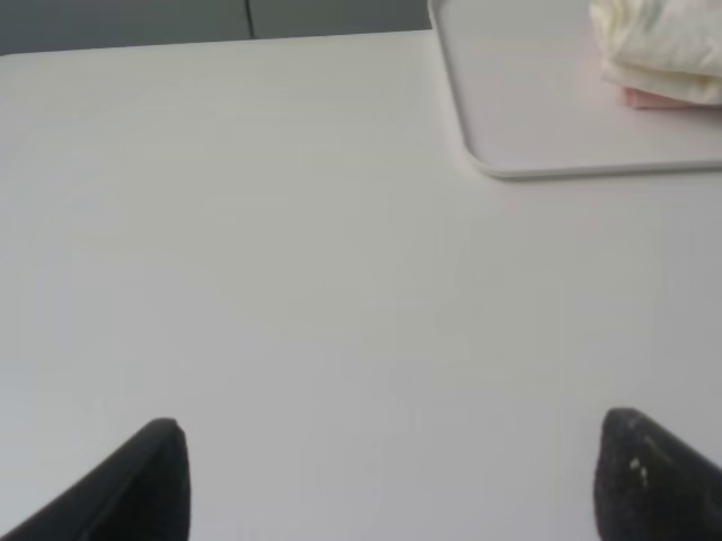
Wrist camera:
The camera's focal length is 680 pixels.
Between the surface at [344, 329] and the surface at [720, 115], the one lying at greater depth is the surface at [720, 115].
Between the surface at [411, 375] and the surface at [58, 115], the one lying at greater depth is the surface at [58, 115].
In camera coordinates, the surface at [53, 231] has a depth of 48.1 cm.
